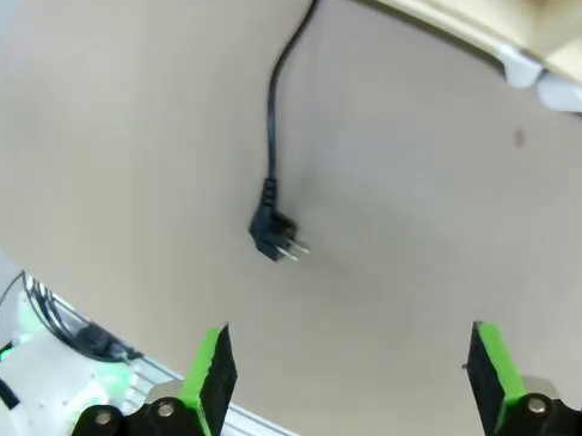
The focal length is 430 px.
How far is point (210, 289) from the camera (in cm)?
39.5
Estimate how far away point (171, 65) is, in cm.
37.7
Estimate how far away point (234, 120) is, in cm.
37.9
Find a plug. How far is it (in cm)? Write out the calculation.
Position in the image: (271, 229)
Endpoints: (249, 233), (285, 217)
Apparent size = √((285 - 249)² + (233 - 217)²) = 39 px
Physical size ≈ 3.4 cm
Depth = focal length × physical size / apparent size = 430 × 3.4 / 39 = 37.5 cm
